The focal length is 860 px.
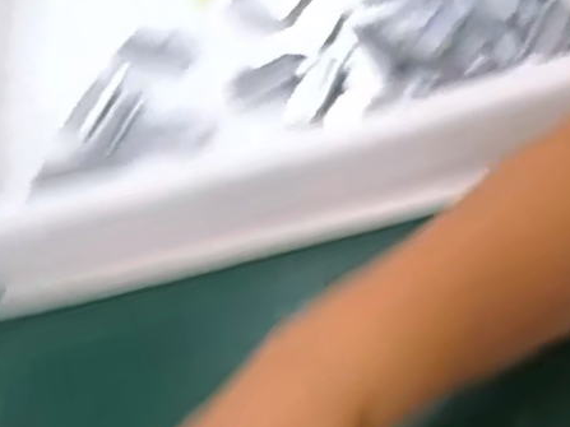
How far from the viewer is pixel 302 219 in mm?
429

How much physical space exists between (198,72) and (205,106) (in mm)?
30

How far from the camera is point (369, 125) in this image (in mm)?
417

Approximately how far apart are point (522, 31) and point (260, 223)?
6.66 inches

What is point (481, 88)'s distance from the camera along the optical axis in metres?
0.415

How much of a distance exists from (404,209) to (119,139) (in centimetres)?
15.4

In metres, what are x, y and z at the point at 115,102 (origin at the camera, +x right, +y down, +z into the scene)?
(-0.089, -0.061, 0.483)

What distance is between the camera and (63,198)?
42.6 cm

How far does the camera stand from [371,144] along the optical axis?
16.07 inches

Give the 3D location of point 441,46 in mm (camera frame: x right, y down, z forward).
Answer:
(85, -90, 453)

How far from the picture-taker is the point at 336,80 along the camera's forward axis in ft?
1.483

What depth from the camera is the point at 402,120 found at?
41.3 centimetres

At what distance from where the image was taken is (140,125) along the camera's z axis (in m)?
0.468

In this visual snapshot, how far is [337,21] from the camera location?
494 mm

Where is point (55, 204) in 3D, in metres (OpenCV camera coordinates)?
(-0.102, -0.006, 0.421)
